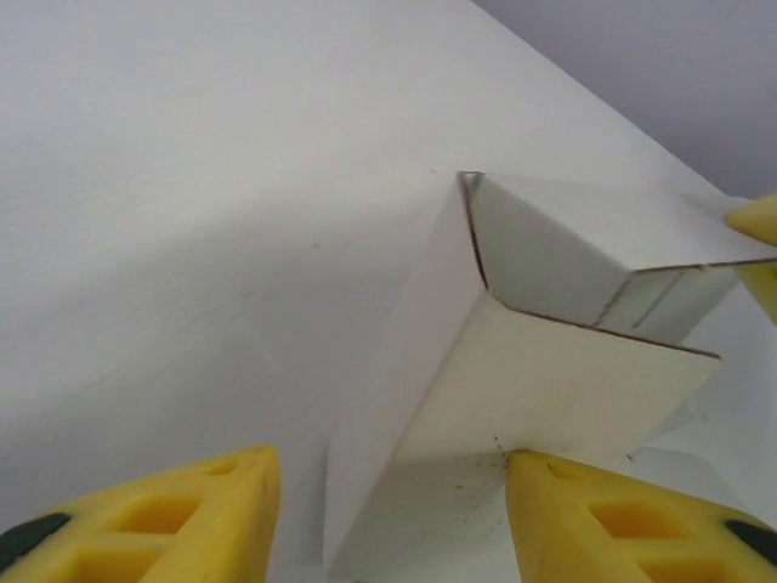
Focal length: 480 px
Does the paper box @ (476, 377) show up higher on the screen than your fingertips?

yes

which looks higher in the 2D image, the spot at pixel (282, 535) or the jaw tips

the jaw tips

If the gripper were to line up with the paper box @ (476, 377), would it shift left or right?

right

